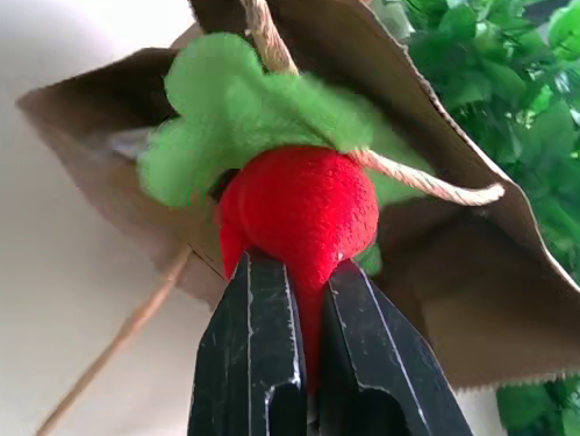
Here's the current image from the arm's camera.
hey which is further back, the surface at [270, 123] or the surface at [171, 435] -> The surface at [171, 435].
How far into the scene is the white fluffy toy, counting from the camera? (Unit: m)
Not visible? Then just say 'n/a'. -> n/a
